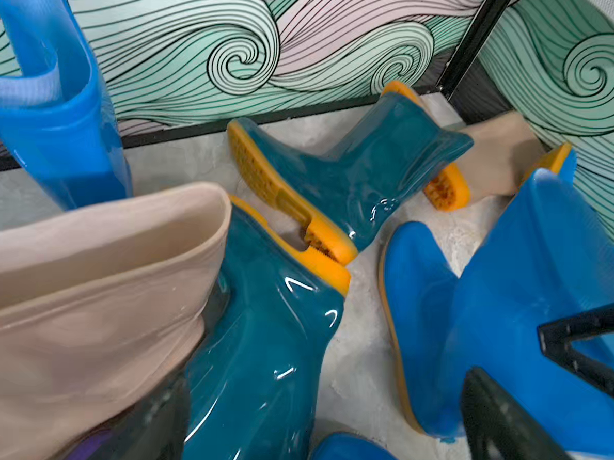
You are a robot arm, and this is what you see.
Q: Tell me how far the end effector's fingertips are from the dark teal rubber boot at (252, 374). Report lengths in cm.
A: 26.1 cm
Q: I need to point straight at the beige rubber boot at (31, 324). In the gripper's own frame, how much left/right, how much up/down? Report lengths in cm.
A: 12.7 cm left, 3.1 cm down
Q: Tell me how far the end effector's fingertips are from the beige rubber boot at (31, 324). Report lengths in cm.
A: 13.9 cm
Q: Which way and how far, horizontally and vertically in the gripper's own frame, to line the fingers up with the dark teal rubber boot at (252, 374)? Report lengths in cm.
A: 6.8 cm left, 20.4 cm down
